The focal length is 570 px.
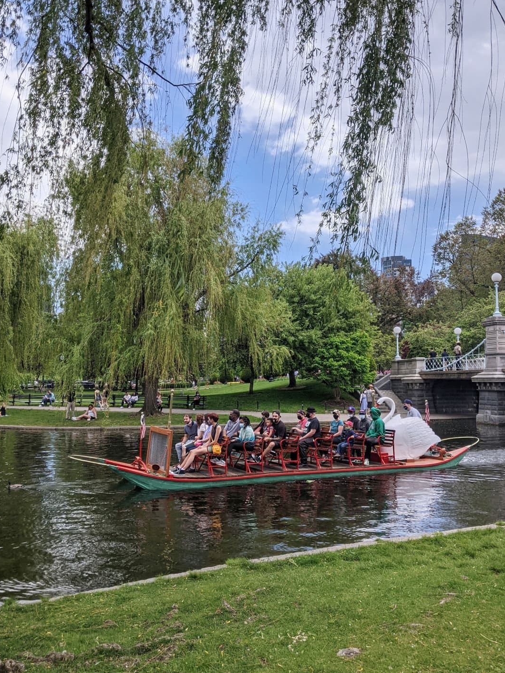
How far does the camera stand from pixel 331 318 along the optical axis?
374 cm

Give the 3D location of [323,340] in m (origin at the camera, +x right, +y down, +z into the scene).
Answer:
(5.24, 0.28, 42.13)

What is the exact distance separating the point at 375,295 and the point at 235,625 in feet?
10.7

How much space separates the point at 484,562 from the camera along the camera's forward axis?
270 inches

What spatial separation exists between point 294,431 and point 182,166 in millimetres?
13190

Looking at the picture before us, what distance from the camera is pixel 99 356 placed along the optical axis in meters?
28.1

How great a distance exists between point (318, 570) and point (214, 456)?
27.1 feet

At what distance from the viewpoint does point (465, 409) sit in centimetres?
4457

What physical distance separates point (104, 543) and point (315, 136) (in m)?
7.97

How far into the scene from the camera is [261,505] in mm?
12260

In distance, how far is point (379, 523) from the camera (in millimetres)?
10474

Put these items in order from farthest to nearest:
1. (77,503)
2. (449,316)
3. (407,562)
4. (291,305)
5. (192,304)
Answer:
(449,316) > (291,305) > (192,304) > (77,503) > (407,562)

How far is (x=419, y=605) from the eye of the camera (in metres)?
5.43

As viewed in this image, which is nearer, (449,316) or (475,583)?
(475,583)

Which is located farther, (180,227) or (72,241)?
(180,227)

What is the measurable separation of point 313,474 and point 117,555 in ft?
25.1

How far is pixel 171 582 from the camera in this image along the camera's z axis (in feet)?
22.8

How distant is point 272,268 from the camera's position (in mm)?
30583

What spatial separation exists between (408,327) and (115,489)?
51.6 meters

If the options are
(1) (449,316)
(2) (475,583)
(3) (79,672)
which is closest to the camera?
(3) (79,672)

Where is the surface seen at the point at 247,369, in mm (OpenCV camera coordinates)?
(-423, 2687, 46665)

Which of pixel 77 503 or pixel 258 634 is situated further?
pixel 77 503

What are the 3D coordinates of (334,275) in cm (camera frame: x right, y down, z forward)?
(55, -40, 378)
